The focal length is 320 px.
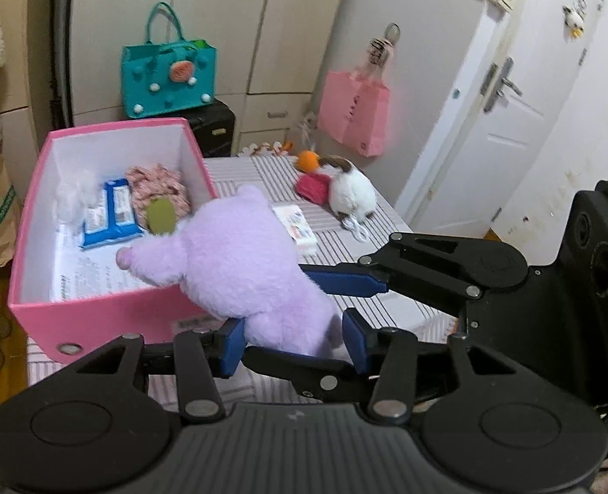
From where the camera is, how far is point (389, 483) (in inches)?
1.53

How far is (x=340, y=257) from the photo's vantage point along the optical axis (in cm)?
46.0

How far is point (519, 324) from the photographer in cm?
12.7

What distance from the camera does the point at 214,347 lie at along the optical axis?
0.350 feet

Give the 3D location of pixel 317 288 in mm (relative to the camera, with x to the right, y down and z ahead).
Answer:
(7, 21, 161)

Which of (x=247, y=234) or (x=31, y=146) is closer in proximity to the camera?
(x=247, y=234)

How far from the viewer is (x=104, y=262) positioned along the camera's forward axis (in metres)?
0.335

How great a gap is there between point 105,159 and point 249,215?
36.6cm

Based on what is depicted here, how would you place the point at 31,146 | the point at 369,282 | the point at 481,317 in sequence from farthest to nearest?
the point at 31,146
the point at 369,282
the point at 481,317

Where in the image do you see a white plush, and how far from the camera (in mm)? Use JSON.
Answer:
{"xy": [353, 195], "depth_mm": 481}

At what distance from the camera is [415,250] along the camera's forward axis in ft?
0.583

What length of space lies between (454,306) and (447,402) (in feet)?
0.347

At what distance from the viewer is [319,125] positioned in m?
1.273

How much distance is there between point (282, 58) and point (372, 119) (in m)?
0.478

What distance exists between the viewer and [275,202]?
0.510 meters

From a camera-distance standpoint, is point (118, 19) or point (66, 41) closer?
point (66, 41)

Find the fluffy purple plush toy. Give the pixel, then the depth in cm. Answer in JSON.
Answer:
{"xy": [239, 272], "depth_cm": 14.0}

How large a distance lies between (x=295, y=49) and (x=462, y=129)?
742mm

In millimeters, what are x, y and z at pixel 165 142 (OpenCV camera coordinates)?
(-200, -152, 419)

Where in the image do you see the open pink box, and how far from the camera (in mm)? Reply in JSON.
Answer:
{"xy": [102, 307], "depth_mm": 202}

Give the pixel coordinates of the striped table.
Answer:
[357, 256]
